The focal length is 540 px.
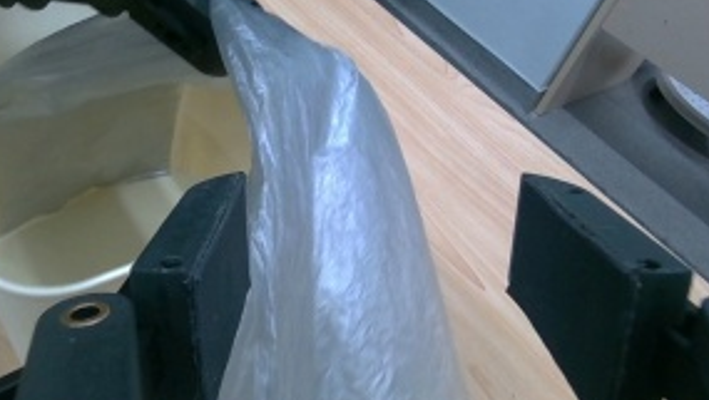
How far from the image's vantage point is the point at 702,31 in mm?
1292

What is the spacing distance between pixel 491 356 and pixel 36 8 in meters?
0.308

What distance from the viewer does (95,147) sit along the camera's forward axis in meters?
0.315

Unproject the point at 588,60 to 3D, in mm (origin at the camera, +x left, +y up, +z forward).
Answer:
(-684, 410, 1591)

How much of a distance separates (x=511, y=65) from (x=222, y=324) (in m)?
1.732

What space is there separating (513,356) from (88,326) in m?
0.330

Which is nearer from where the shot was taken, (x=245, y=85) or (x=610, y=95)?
(x=245, y=85)

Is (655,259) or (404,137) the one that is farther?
(404,137)

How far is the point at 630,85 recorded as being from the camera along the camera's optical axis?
1.959 metres

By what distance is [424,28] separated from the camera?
179.9cm

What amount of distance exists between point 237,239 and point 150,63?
0.504ft

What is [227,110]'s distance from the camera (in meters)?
0.309

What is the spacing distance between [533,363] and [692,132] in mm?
1838

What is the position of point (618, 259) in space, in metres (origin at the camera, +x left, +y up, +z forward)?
(-0.035, -0.008, 0.073)

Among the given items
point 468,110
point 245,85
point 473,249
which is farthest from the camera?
point 468,110

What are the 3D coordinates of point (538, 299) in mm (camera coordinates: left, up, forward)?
(-31, -17, 94)

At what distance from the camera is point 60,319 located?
64mm

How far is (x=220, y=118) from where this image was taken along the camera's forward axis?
0.317 meters

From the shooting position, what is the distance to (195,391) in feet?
0.231

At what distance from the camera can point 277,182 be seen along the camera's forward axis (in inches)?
5.51

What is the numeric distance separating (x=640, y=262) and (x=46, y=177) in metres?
0.317

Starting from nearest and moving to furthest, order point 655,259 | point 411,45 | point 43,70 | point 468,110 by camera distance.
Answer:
point 655,259
point 43,70
point 468,110
point 411,45

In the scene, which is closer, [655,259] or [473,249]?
[655,259]
